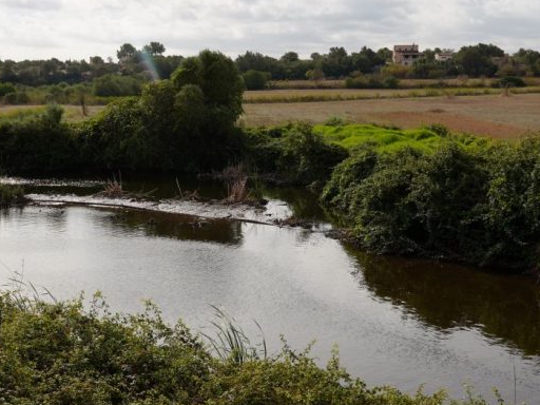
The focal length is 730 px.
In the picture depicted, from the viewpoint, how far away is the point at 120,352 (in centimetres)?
993

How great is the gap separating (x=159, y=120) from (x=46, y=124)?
20.7 ft

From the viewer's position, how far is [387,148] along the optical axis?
29.9 meters

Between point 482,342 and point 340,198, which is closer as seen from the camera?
point 482,342

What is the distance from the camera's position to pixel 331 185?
1174 inches

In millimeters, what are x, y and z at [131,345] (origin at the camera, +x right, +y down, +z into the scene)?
(-1961, 2024, 10145)

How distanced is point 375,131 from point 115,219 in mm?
15401

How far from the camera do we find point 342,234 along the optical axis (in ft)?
80.2

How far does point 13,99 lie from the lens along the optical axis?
200 feet

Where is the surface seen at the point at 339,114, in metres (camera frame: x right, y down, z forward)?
(4.50, -5.82, 49.77)

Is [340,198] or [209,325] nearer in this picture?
[209,325]

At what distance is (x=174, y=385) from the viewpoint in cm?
927

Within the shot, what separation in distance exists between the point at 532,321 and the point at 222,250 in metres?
8.82

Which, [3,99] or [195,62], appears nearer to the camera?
[195,62]

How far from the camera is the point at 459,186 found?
22.3 meters

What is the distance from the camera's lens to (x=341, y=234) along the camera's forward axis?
2450 cm

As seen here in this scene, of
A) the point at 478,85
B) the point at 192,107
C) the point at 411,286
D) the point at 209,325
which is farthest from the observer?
the point at 478,85

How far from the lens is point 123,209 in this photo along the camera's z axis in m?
28.4

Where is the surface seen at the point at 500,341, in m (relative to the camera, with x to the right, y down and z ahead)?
(4.69, 2.86, 15.51)

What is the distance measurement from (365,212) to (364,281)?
4.53m

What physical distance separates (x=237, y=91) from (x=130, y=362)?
96.6 feet

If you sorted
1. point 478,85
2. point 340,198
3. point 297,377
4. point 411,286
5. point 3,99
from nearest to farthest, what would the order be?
1. point 297,377
2. point 411,286
3. point 340,198
4. point 3,99
5. point 478,85

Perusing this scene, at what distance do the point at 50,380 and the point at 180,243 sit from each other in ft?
46.3
